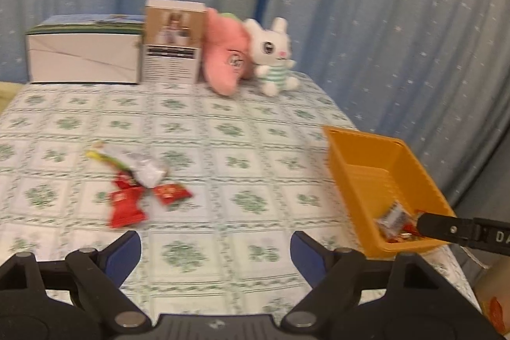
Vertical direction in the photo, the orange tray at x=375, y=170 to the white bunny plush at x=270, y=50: up.
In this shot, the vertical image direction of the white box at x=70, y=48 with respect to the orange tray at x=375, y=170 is up.
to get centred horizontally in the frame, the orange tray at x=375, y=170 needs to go left.
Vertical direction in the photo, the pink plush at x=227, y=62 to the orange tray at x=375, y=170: down.
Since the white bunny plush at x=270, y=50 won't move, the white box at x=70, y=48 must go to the right in the image to meet it.
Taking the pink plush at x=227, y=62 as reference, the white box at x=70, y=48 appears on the left side in the photo.
